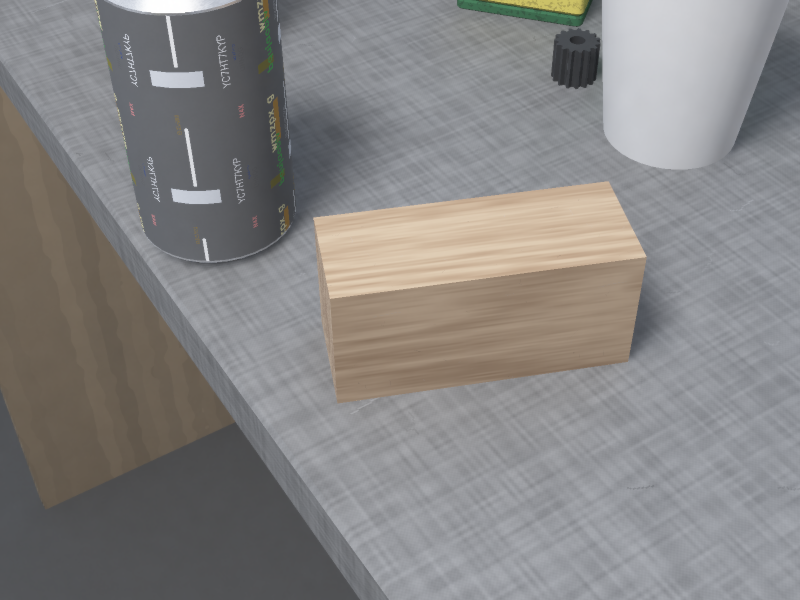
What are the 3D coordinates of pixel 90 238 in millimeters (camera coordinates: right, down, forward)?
(-341, -68, 1302)

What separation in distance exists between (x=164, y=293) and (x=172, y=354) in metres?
1.01

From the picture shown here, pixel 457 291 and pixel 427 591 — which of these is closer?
pixel 427 591

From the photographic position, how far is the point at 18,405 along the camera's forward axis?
1388 millimetres

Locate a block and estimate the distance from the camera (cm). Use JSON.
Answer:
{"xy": [477, 290], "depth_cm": 40.5}

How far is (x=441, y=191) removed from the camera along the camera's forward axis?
1.708ft

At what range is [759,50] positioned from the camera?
490 mm

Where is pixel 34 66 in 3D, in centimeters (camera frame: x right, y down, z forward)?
(-18.5, -11.8, 59.7)

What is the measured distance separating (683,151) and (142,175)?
234 millimetres

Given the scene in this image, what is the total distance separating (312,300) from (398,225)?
0.07 metres

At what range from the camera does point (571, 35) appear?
575 millimetres

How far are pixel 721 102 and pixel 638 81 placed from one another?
0.119 feet

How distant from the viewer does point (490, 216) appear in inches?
16.75

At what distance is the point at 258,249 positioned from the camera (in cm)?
48.5

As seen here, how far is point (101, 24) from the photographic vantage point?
42.6cm

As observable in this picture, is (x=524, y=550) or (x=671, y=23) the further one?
(x=671, y=23)

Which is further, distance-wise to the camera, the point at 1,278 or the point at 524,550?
the point at 1,278

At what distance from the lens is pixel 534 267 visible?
40.5cm
